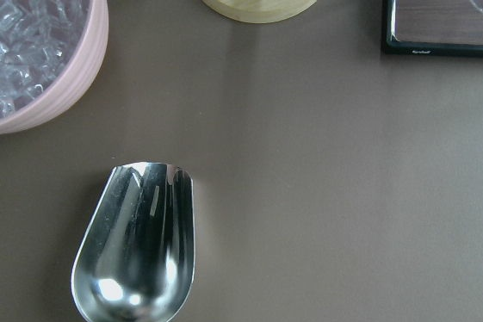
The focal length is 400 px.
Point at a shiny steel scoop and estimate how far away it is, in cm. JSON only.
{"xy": [138, 257], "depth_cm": 34.3}
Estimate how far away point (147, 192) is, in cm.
35.2
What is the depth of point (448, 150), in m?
0.371
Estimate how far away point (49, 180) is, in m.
0.367
